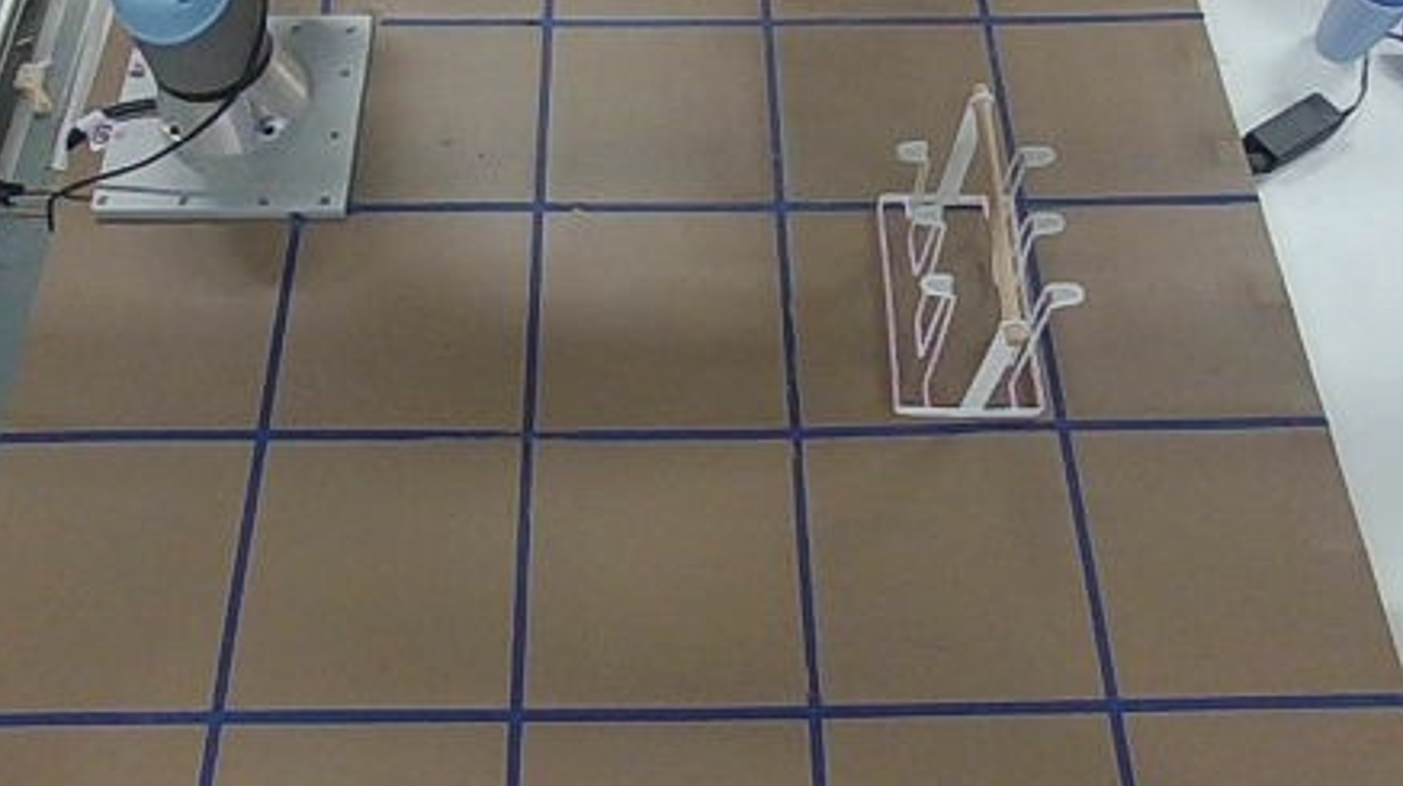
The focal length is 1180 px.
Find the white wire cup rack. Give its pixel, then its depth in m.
(967, 312), 1.113 m
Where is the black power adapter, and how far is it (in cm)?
(1301, 123), 129.1 cm
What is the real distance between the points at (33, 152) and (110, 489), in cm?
137.3
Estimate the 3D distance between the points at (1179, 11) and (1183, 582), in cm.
64.0
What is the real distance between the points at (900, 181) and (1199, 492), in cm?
39.7
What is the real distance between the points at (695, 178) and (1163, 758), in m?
0.651
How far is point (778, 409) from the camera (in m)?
1.071
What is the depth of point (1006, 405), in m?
1.063
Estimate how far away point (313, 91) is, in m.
1.211
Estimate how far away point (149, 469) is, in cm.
104.9
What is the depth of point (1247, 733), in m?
0.932
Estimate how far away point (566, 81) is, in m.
1.257
